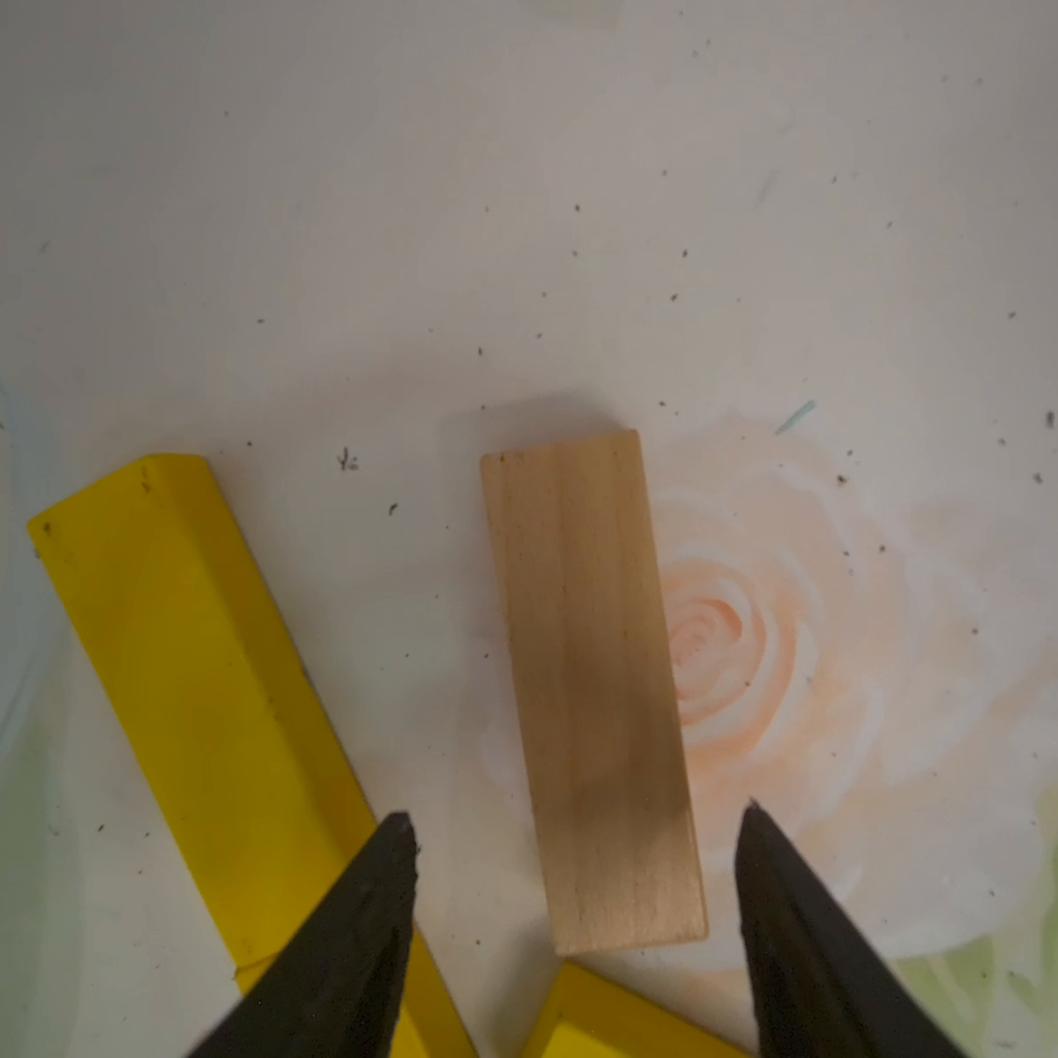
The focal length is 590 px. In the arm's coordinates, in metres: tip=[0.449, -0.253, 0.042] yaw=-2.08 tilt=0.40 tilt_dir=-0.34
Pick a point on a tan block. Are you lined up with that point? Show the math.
Tan block: at (593, 685)
Going straight down, the gripper lands at: (588, 800)
Offset right in the picture: about 0.000 m
Offset up in the picture: about 0.020 m
Picture right, in the arm's axes = (cos(yaw), sin(yaw)) = (cos(-2.08), sin(-2.08)) = (-0.487, -0.873)
Picture up, in the arm's axes = (-sin(yaw), cos(yaw)) = (0.873, -0.487)
Move = offset right * picture right + offset up * picture up = 0.000 * (-0.487, -0.873) + 0.020 * (0.873, -0.487) = (0.017, -0.010) m
Goal = tip + move = (0.449, -0.253) + (0.017, -0.010) = (0.466, -0.263) m
Distance to move = sqrt(0.017^2 + (-0.010)^2) = 0.01972 m
Lined up (within 0.02 m)? 0.01972 < 0.02, so yes
